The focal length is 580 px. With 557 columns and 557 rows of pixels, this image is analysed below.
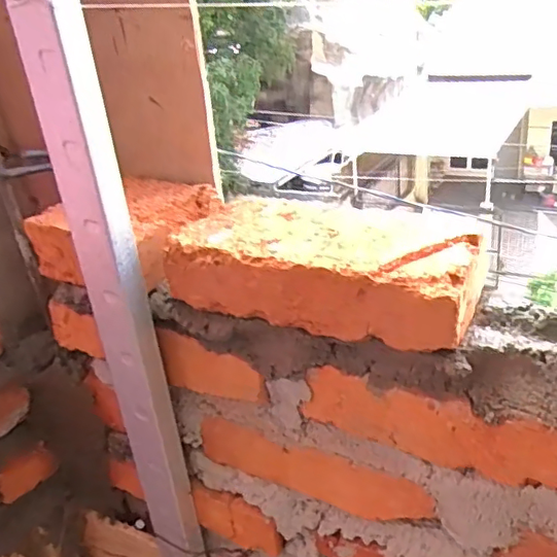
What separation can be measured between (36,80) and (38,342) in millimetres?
332

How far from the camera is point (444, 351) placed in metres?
0.325

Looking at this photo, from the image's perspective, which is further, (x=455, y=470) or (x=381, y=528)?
(x=381, y=528)

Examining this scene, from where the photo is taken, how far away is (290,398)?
0.403 metres

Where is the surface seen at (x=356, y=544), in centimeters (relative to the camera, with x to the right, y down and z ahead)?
(5.8, 19.5, 42.9)

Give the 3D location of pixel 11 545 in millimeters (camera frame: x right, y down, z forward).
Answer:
(-250, 252, 579)

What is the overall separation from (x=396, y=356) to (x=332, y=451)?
9.9 centimetres

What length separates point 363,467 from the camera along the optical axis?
393 mm

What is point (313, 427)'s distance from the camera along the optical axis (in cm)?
40.9

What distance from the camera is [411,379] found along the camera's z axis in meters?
0.344

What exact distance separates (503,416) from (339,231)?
152mm

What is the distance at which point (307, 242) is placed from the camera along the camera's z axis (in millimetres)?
366

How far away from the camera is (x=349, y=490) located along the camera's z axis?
40.3cm

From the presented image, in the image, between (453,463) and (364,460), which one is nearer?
(453,463)

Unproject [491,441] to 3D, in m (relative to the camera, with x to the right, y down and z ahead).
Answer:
(0.121, 0.092, 0.325)

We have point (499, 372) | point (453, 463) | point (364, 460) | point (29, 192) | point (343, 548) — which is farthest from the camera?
point (29, 192)

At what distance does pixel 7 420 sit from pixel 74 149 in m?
0.308

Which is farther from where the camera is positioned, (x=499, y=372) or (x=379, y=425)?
(x=379, y=425)

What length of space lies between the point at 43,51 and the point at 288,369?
0.233 metres

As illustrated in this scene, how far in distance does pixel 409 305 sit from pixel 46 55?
0.794ft

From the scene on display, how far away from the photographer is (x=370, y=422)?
36.6 centimetres

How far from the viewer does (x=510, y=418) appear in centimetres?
31.3

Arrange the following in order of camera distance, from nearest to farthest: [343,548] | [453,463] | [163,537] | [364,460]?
[453,463]
[364,460]
[343,548]
[163,537]
